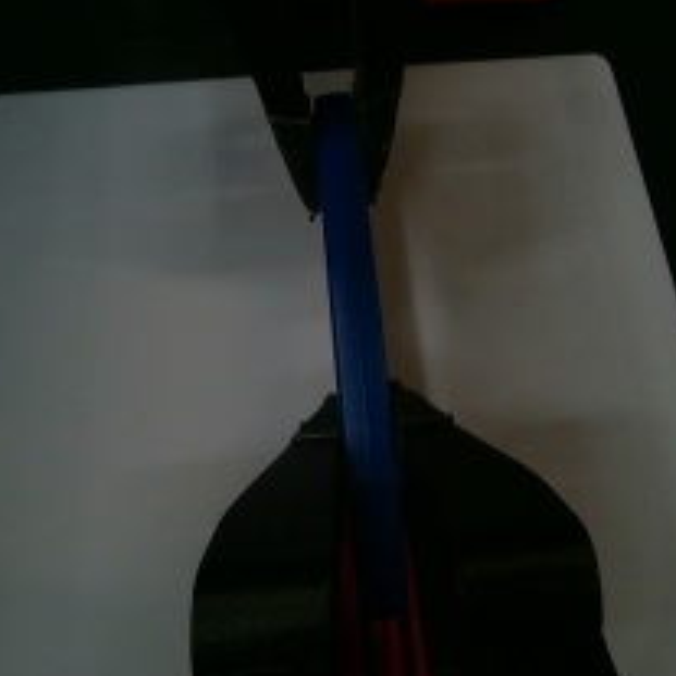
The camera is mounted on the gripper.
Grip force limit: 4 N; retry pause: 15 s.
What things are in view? Black gripper jaws, a long blue object, a pale flat surface, red parts
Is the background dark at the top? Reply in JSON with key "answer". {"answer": "yes"}
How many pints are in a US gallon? There are 8 pints in a US gallon.
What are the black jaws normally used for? They are used for gripping and holding objects.
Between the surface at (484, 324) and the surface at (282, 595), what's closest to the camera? The surface at (282, 595)
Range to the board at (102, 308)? 17.3cm
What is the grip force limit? 4 N
